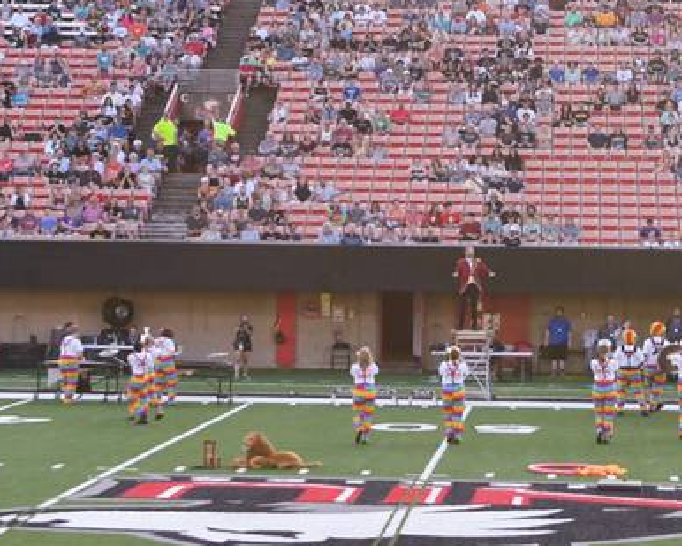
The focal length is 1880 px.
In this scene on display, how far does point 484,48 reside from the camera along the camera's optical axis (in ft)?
155

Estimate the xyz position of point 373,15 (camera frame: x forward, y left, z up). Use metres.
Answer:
(48.62, -0.84, 6.67)

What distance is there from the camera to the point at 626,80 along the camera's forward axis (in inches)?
1803

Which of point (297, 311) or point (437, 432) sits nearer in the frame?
point (437, 432)

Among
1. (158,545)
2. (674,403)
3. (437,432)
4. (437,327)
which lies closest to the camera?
(158,545)

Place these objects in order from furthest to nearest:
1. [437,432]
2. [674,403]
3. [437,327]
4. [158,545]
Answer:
1. [437,327]
2. [674,403]
3. [437,432]
4. [158,545]

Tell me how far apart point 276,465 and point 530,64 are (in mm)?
23813

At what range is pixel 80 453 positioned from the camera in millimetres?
26174

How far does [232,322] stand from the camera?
139ft

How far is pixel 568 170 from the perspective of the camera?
43.2 m

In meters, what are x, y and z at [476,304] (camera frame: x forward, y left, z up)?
(39.16, -2.82, -0.66)

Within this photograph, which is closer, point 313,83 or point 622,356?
point 622,356

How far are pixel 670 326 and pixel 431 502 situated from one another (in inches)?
762

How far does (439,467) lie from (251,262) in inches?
659

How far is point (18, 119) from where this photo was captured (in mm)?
45858

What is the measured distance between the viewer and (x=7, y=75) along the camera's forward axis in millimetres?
47448

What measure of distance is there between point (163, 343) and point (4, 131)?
49.7 ft

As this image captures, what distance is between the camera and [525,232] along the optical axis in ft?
135

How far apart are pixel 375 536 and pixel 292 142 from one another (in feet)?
84.8

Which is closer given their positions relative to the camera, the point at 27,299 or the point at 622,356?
the point at 622,356

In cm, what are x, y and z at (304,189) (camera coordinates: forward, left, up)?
(4279, 82, 188)

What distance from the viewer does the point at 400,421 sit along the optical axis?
101ft

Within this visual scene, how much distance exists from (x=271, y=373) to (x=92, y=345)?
189 inches
